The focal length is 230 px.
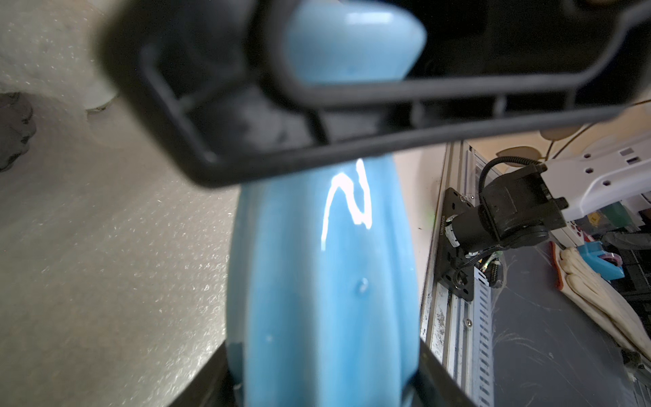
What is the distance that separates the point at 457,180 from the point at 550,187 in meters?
0.214

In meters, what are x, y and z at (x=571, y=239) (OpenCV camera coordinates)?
(0.582, 0.084, 0.533)

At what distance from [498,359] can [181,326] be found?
0.409 meters

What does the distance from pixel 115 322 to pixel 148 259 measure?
48 mm

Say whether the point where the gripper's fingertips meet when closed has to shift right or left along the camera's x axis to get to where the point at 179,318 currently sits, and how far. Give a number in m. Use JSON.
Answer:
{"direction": "left", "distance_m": 0.125}

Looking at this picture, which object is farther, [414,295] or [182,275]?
[182,275]

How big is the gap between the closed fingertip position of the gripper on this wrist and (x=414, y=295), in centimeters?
4.4

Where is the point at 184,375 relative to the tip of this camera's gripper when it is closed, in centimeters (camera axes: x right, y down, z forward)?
(-11.2, 8.0, 8.6)

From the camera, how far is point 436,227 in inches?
15.47

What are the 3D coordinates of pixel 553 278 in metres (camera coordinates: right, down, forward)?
(0.483, 0.152, 0.477)

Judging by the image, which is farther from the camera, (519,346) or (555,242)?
(555,242)

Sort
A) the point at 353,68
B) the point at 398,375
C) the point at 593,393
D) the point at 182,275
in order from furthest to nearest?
the point at 593,393
the point at 182,275
the point at 398,375
the point at 353,68

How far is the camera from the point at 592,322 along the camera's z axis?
470 mm

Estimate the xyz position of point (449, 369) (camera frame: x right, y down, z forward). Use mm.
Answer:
(157, 197, 285)

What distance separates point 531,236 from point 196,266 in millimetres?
383

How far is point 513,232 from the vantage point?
296mm

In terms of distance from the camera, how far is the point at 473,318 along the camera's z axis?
338 mm

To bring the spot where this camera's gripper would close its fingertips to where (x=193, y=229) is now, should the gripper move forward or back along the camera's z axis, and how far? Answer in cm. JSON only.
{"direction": "forward", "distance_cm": 13.3}

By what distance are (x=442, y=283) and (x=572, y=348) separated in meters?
0.310

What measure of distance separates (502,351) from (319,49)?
0.459 m

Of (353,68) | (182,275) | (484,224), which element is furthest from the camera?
(484,224)

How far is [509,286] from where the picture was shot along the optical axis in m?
0.404

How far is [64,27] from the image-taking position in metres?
0.170

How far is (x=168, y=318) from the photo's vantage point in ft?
0.628

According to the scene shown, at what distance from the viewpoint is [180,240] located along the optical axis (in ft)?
0.722

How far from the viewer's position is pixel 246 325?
0.209ft

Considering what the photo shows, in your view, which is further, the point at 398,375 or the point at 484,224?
the point at 484,224
